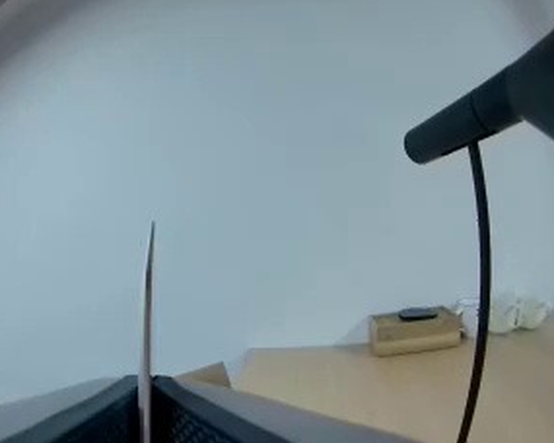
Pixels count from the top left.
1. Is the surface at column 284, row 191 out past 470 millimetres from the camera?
Yes
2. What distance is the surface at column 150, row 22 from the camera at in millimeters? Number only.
932
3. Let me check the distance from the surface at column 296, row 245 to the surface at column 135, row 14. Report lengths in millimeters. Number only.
1068
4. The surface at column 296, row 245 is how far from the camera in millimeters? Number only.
902
